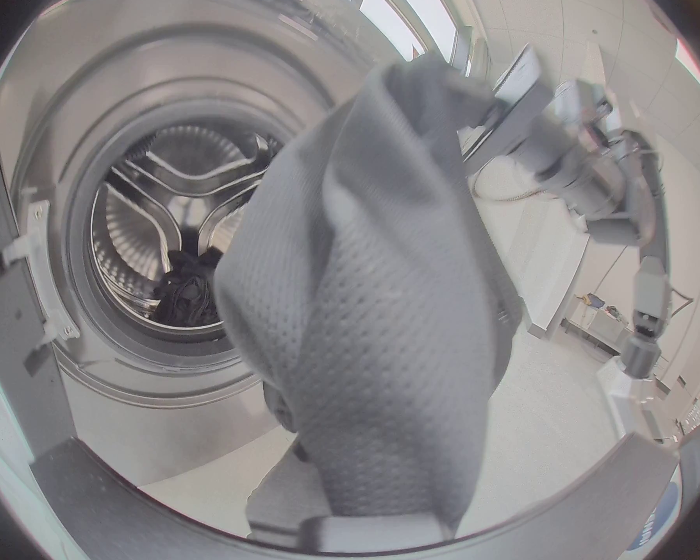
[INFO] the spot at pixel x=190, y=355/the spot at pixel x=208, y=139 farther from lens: spot at pixel x=208, y=139
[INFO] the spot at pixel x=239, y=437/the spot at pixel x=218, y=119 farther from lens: spot at pixel x=239, y=437
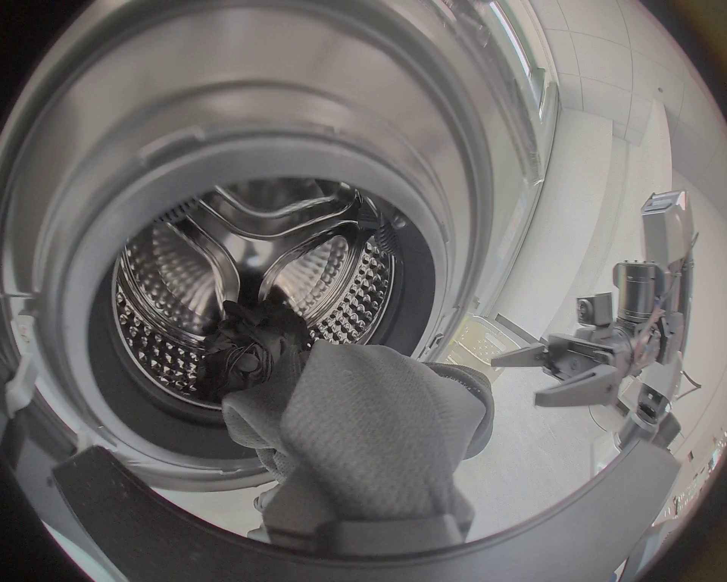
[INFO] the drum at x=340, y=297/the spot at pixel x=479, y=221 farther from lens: drum at x=340, y=297
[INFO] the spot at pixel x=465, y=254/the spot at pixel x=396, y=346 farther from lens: spot at pixel x=396, y=346
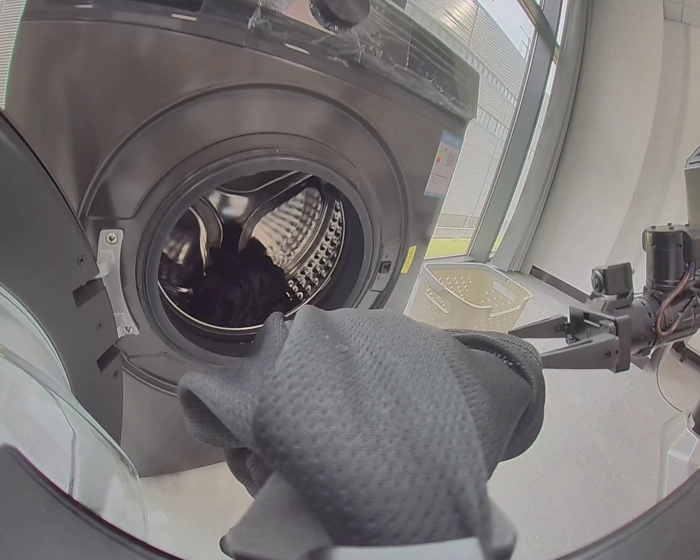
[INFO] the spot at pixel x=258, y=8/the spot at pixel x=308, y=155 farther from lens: spot at pixel x=308, y=155
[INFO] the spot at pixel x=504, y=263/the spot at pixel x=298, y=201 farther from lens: spot at pixel x=504, y=263
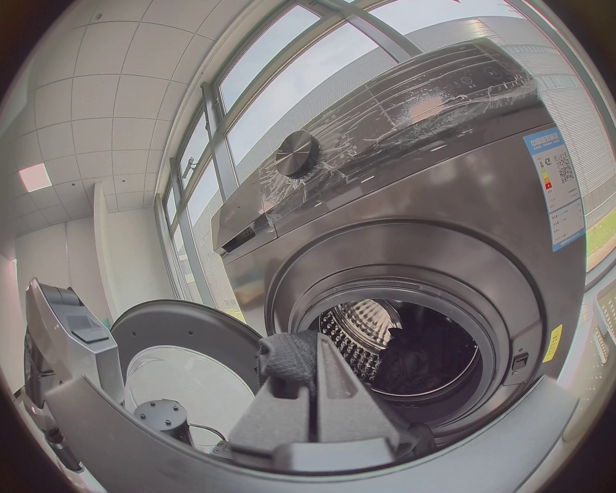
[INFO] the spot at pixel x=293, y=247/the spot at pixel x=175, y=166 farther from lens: spot at pixel x=175, y=166
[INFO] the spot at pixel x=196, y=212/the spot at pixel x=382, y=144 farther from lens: spot at pixel x=196, y=212
